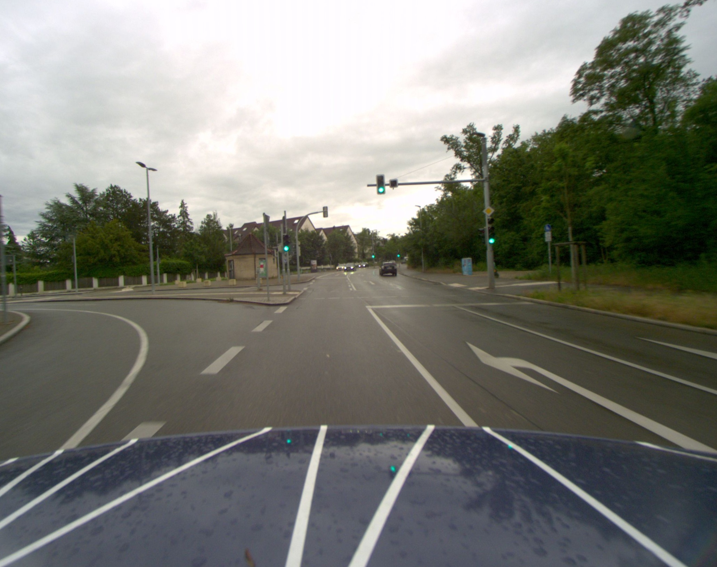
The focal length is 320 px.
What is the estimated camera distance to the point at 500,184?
41613mm

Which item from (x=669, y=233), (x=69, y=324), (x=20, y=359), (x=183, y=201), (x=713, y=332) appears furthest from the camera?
(x=183, y=201)

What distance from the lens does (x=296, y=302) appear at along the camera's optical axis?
1425cm

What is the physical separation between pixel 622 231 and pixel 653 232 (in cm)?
208

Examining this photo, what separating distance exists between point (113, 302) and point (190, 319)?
31.7 ft

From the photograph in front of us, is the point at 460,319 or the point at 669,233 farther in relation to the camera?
the point at 669,233

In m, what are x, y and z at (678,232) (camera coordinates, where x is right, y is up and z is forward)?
(12.32, 2.02, 13.73)

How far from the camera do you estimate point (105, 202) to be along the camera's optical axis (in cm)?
4565

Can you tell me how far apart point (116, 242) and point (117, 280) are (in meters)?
5.07

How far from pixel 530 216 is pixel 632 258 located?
22.2m

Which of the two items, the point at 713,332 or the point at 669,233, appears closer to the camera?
the point at 713,332

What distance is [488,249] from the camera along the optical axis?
115 ft

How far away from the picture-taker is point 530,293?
42.9 ft

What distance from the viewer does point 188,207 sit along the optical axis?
156 ft

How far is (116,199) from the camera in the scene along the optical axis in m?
51.7

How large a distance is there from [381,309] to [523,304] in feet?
17.6

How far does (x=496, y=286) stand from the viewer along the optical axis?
17.3 metres

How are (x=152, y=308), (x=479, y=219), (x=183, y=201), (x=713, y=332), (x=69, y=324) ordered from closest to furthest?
(x=713, y=332), (x=69, y=324), (x=152, y=308), (x=479, y=219), (x=183, y=201)

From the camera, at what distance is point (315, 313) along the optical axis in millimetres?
11022

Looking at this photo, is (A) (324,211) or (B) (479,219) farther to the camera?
(B) (479,219)

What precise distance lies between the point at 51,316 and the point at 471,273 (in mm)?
26876

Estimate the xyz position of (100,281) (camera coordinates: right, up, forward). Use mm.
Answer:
(-33069, 196, 36929)

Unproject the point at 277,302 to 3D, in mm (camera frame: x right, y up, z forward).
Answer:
(-3562, -796, 13390)
